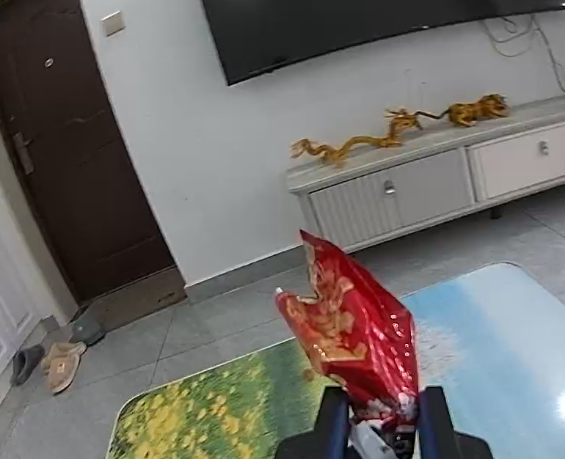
[request] Which one is less deep in the scene, the spot at column 22, row 426 or the crinkled red foil snack packet seen at column 354, row 331?
[reply] crinkled red foil snack packet seen at column 354, row 331
[request] Estimate the camera's range to the spot at column 416, row 255. I need it in feet. Just the number.
[reply] 5.5
[request] Roughly how far is the crinkled red foil snack packet seen at column 354, row 331 from the spot at column 509, row 249 in the actual scene? I need it in feet. Just the number.
[reply] 5.2
[request] Tell me the distance from the viewpoint to the spot at column 217, row 276. I need it in feet. Just the number.
[reply] 6.5
[request] How far into the scene is the spot at column 160, row 316, counting from the camera? I need it in feet. Just the number.
[reply] 6.8
[request] Which is at a greater distance from the camera, the spot at column 291, row 237 or the spot at column 509, row 249?
[reply] spot at column 291, row 237
[request] Could you estimate how far the spot at column 289, row 62 is from the camera? I need it in feet. Just the number.
[reply] 5.4
